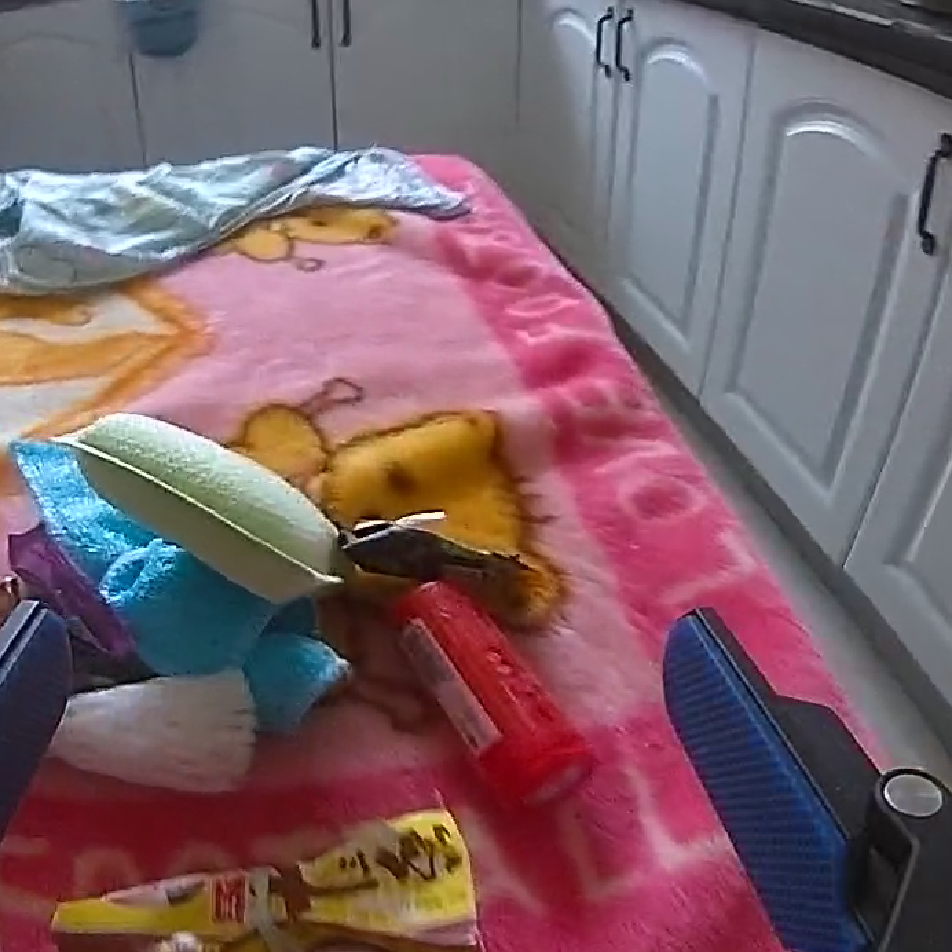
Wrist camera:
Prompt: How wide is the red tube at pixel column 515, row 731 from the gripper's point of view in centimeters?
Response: Around 3.1 cm.

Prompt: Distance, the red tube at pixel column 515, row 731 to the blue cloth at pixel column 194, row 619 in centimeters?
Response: Around 11.1 cm.

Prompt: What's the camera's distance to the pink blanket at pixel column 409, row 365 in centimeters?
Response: Around 48.2 cm.

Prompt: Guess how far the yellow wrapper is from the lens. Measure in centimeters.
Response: Around 20.3 cm.

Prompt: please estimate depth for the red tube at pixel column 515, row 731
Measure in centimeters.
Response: Around 24.8 cm.

